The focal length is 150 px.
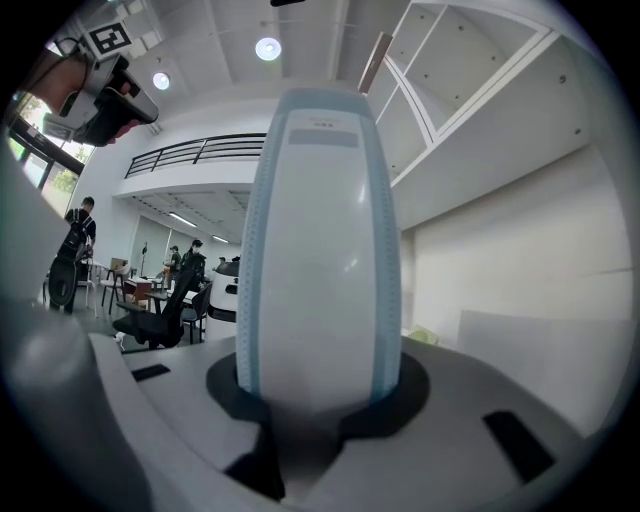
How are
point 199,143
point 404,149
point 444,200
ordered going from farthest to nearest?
point 199,143, point 404,149, point 444,200

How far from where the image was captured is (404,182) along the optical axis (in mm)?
323

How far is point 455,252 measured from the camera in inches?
16.39

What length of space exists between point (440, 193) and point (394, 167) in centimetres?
41.2

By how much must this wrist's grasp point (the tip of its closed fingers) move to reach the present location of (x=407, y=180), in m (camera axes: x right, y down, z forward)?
(0.215, -0.230, 0.208)

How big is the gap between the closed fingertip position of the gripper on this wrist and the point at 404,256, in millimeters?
756

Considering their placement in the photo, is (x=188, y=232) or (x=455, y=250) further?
(x=188, y=232)

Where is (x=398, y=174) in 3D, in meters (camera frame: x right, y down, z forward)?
(0.393, -0.403, 0.669)

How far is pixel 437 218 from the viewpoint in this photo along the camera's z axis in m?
0.506

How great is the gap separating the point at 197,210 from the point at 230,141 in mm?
2293

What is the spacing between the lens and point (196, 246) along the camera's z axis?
239.3cm

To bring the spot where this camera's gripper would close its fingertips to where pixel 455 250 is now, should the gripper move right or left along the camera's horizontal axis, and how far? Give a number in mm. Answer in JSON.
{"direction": "right", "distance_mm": 467}

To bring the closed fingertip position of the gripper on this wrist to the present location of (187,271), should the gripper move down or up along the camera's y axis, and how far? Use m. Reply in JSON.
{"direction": "down", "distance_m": 0.089}

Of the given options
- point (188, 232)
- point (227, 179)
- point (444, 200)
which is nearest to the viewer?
point (444, 200)

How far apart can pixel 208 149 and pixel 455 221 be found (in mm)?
3960

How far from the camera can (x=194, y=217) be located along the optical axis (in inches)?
151.93

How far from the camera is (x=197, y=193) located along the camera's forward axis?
2549 millimetres

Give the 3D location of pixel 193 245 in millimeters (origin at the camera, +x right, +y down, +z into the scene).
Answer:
(-2438, -155, 2375)

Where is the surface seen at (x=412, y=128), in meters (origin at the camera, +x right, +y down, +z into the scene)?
(0.338, -0.464, 0.412)

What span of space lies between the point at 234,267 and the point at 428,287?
1351 millimetres

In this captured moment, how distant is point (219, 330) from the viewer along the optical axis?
1124mm

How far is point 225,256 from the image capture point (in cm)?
552.5

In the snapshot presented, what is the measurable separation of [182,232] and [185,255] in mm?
4114

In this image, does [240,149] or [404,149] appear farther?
[240,149]

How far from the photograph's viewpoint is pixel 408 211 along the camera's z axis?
0.464 m

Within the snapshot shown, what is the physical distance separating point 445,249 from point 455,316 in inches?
9.42

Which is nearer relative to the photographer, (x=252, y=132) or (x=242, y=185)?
(x=242, y=185)
